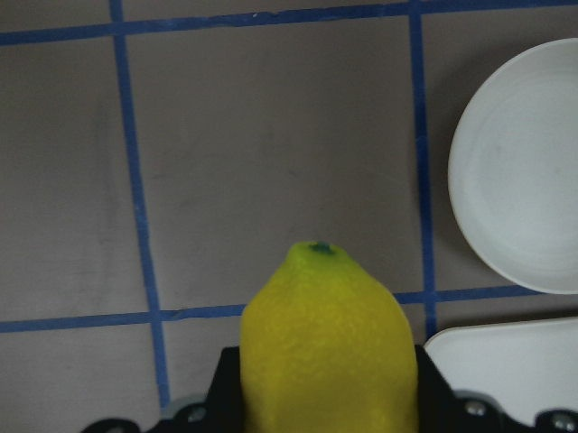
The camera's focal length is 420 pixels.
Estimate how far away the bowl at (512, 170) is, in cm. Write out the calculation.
Physical size ≈ 17.0 cm
Edges: (512, 59), (512, 280)
Size in pixels = 280 − 59 = 221 px
Distance = focal length × physical size / size in pixels = 420 × 17.0 / 221 = 32.3 cm
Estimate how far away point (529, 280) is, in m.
0.342
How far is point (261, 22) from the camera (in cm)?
33.3
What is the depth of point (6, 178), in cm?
34.8
